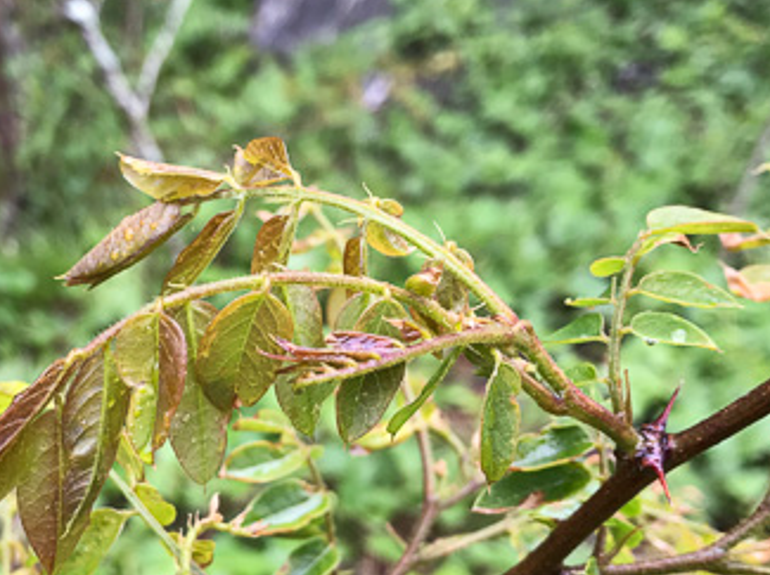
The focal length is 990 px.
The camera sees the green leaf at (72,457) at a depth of 15.3 cm.
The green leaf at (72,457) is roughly 1.3 cm across.
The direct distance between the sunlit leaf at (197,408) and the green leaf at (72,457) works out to 2.3 cm.
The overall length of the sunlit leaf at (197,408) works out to 3.0 cm.
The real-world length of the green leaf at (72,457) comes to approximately 3.6 cm.
